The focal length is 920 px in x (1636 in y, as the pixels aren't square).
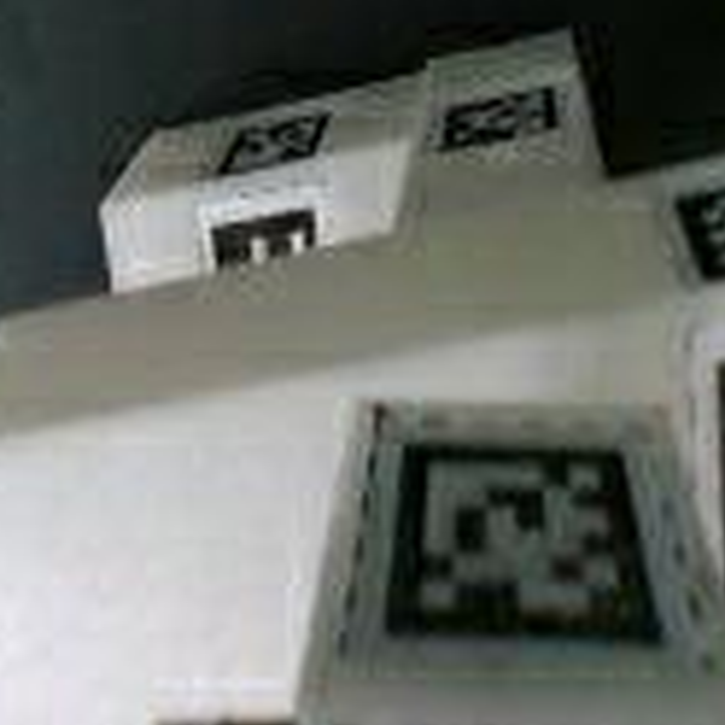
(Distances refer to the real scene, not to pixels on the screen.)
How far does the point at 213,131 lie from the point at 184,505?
3.84 inches

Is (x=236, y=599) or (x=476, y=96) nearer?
(x=236, y=599)

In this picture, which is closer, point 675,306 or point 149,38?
point 675,306

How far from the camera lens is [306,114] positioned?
7.60 inches

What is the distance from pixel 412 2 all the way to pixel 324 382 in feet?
0.33

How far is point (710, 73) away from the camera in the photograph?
0.613ft

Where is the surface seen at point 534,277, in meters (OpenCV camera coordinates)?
(0.020, -0.006, 0.107)

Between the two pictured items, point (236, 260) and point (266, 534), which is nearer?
point (266, 534)

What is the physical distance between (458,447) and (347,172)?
9.3cm

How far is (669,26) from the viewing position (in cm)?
18.6

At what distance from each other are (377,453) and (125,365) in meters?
0.05

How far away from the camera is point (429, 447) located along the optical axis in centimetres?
8.2

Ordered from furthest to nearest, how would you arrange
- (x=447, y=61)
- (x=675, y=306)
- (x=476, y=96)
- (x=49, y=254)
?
(x=49, y=254) > (x=447, y=61) > (x=476, y=96) > (x=675, y=306)

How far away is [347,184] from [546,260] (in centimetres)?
6.7

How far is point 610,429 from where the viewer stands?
3.23 inches

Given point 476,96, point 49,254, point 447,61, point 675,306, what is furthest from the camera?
point 49,254

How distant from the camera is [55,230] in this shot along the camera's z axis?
21.6 cm

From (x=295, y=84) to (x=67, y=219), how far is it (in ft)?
0.18

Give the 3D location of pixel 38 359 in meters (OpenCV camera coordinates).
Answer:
(-0.042, 0.000, 0.126)

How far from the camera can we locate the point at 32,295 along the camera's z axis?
22.0 centimetres

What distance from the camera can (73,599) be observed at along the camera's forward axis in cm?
11.3

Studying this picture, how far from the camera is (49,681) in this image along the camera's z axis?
0.380 feet

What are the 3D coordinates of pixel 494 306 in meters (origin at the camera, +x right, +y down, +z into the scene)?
(0.015, -0.004, 0.105)
